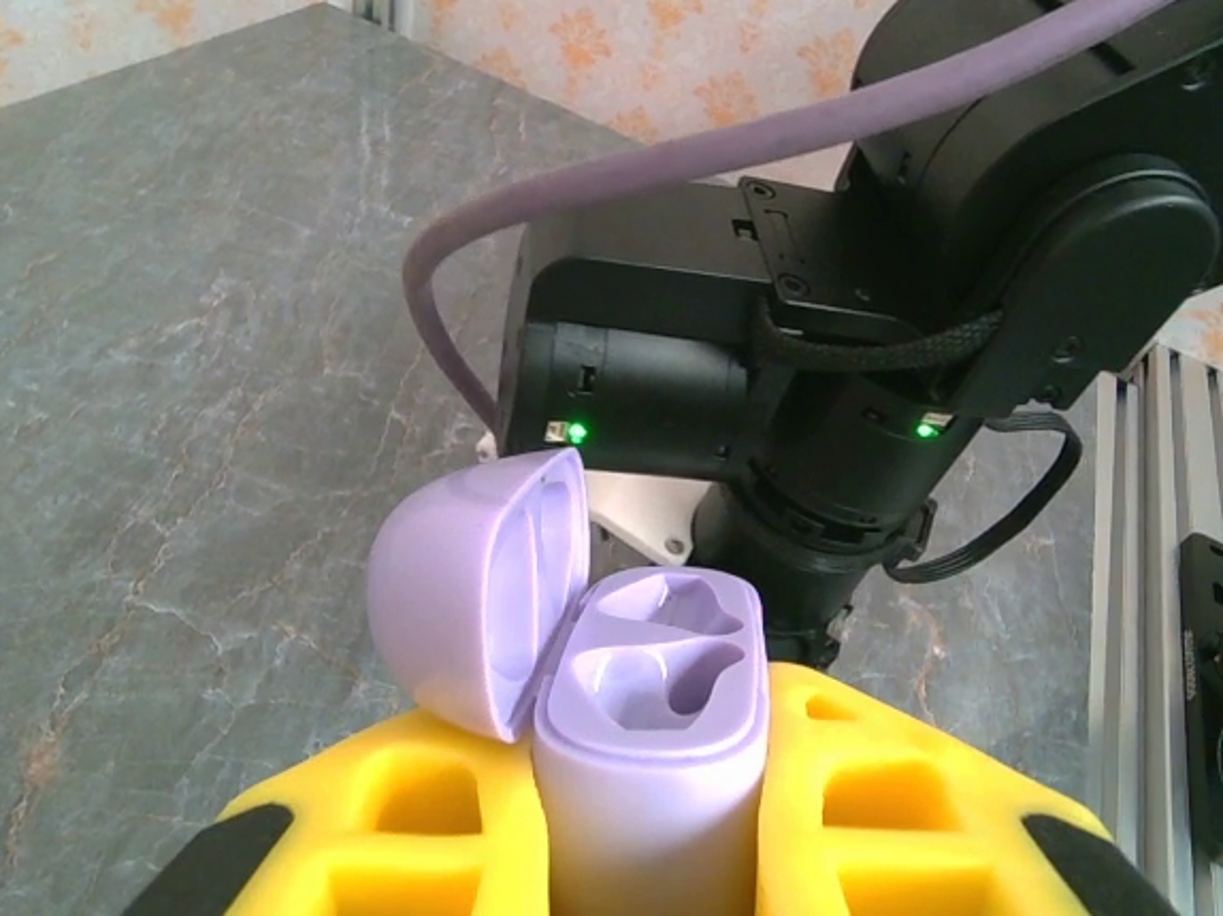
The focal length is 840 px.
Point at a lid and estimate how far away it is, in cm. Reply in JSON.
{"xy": [478, 563], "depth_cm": 6.8}
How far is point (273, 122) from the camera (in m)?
0.57
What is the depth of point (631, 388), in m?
0.18
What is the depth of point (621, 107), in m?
0.73
